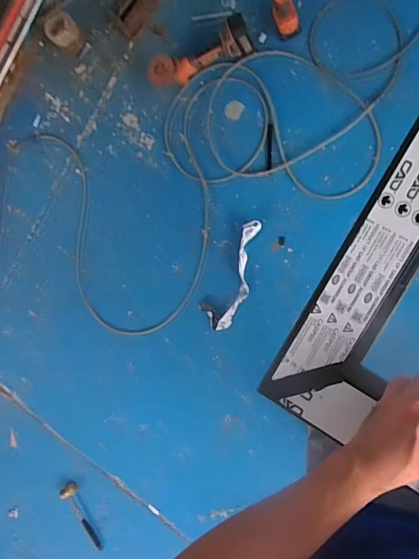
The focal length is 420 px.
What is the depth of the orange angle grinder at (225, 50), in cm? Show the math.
Edges: (149, 80), (248, 30)
Real size ≈ 37.7 cm
Size in pixels = √((248 − 149)² + (80 − 30)²) = 111 px
Depth = focal length × real size / size in pixels = 420 × 37.7 / 111 = 142.6 cm
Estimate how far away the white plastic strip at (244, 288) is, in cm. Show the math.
Edges: (262, 224), (209, 324)
Real size ≈ 38.5 cm
Size in pixels = √((262 − 209)² + (324 − 224)²) = 113 px
Depth = focal length × real size / size in pixels = 420 × 38.5 / 113 = 143.1 cm
